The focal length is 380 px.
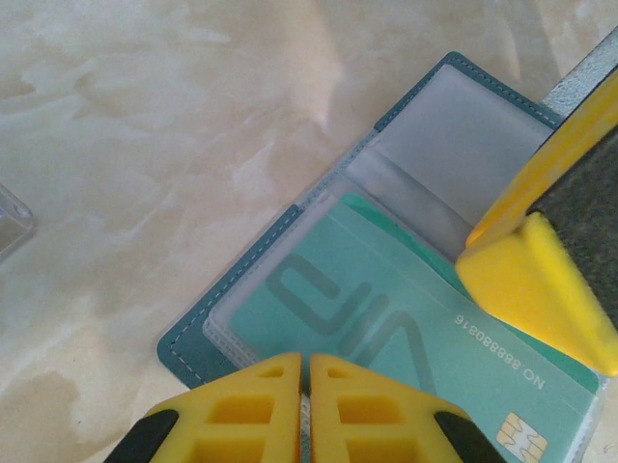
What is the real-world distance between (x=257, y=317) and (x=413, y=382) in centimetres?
4.6

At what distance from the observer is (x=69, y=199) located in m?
0.111

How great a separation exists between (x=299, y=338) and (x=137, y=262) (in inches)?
1.99

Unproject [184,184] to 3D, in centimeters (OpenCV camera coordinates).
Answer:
(-3.7, -1.6, 11.9)

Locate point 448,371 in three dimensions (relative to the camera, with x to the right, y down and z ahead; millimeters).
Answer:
(40, 37, 103)

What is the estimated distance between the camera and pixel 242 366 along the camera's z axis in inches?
3.92

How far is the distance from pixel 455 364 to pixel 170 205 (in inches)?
3.71

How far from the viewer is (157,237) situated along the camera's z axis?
111mm

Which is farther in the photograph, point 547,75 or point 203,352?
point 547,75

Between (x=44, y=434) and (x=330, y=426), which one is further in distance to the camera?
(x=44, y=434)

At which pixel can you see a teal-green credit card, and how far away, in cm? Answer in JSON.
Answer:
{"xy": [386, 329], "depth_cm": 10.6}

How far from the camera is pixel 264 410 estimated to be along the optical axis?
7.2 centimetres

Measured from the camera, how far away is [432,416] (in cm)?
6.3

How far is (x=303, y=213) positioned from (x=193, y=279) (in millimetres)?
39

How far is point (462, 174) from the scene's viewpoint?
13.6 cm

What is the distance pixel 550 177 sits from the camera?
7.5 centimetres

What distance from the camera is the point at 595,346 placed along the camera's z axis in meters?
0.065

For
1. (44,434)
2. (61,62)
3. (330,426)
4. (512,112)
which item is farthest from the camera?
(512,112)
